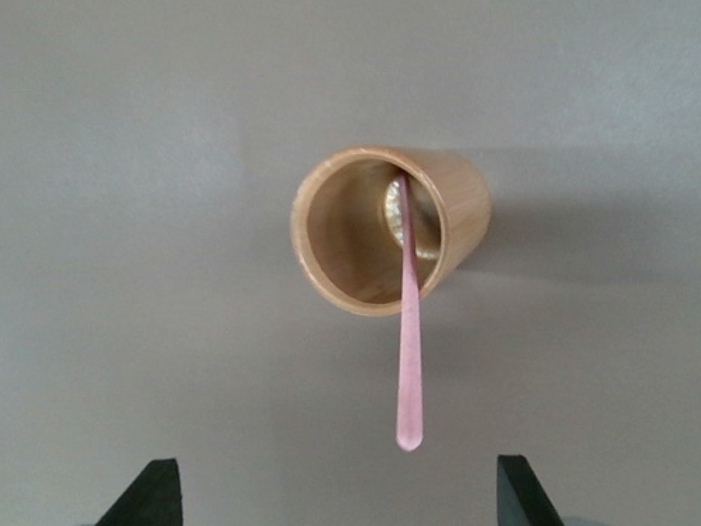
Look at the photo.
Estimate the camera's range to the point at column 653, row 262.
about 325 millimeters

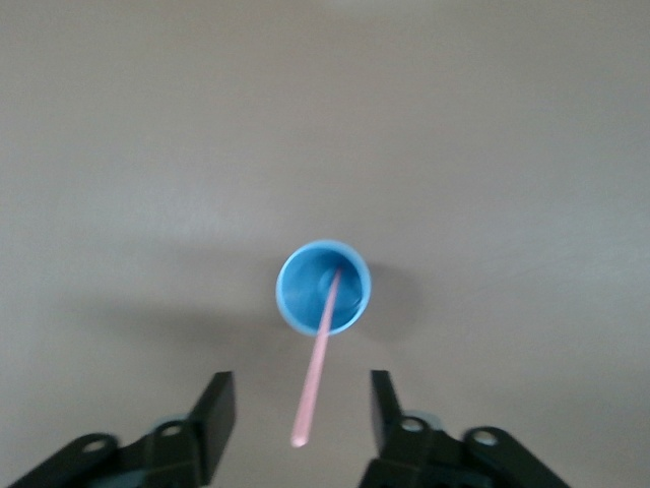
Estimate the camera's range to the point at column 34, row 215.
about 504 millimeters

